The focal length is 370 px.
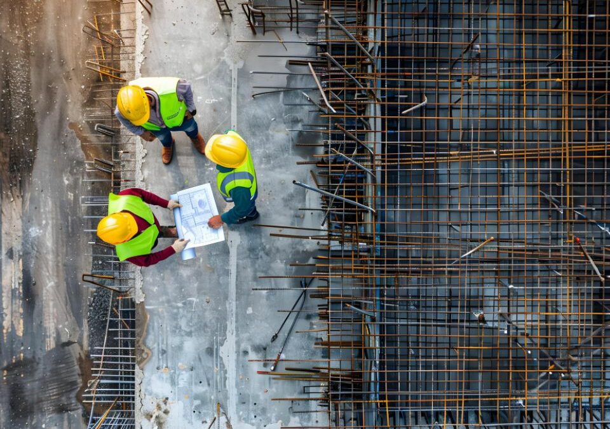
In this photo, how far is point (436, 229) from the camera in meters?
6.77

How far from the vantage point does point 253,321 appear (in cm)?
687

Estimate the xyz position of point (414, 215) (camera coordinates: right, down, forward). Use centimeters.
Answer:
(199, 1, 674)

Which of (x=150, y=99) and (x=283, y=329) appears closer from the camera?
(x=150, y=99)

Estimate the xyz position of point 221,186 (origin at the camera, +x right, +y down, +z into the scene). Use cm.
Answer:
(-124, -42, 553)

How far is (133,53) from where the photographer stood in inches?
273

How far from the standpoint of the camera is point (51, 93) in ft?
23.2

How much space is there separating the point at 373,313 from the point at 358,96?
366 centimetres

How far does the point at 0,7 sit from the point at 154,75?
331cm

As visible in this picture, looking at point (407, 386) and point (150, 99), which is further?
point (407, 386)

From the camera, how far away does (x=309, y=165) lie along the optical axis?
22.6 ft

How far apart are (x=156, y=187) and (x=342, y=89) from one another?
3.83m

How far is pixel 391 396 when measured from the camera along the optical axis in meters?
6.71

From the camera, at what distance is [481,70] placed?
263 inches

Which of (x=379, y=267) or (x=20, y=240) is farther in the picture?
(x=20, y=240)

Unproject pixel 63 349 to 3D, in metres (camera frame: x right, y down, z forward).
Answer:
(-4.57, 2.56, 7.03)

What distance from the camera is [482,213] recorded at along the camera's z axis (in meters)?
6.54

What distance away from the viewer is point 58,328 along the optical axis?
7.03 metres

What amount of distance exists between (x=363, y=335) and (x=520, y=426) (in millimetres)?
3493

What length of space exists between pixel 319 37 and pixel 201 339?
5974 mm

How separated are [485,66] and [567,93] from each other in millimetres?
1420
